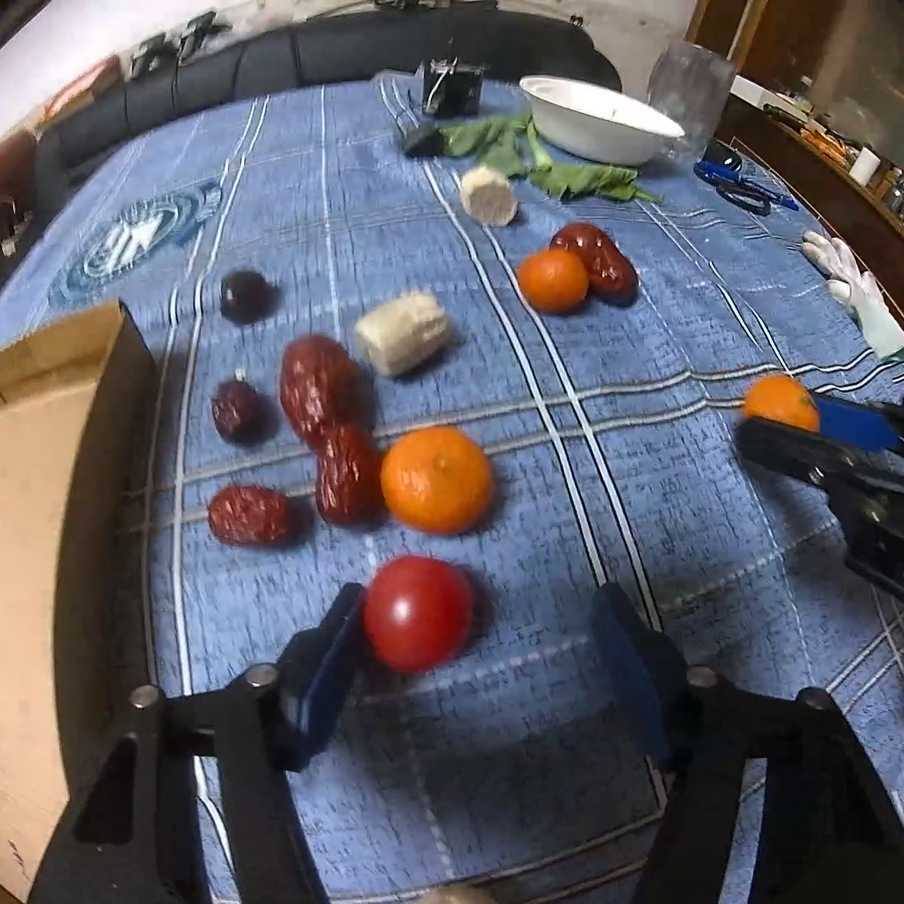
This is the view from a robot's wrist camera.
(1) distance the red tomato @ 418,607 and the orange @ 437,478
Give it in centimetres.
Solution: My estimate is 3.5 cm.
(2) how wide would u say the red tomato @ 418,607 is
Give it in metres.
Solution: I'd put it at 0.027 m.
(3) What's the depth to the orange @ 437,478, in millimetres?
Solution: That's 116 mm.
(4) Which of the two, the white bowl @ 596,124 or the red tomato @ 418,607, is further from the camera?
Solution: The white bowl is more distant.
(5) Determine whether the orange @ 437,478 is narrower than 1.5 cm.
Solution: No.
